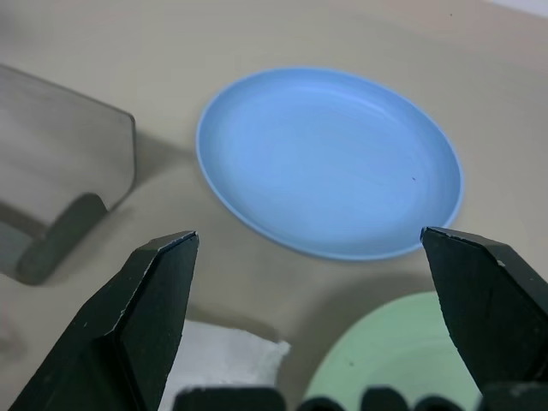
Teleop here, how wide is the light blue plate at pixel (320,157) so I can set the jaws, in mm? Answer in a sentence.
The true width of the light blue plate at pixel (320,157) is 192 millimetres.
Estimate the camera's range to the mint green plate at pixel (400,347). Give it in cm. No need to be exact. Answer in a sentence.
The distance between the lens and the mint green plate at pixel (400,347) is 18 centimetres.
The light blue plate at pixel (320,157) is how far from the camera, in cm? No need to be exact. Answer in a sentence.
From the lens, the light blue plate at pixel (320,157) is about 26 centimetres away.
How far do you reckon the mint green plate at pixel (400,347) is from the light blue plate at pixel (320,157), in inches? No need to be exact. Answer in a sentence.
The 3D distance between the mint green plate at pixel (400,347) and the light blue plate at pixel (320,157) comes to 6 inches.
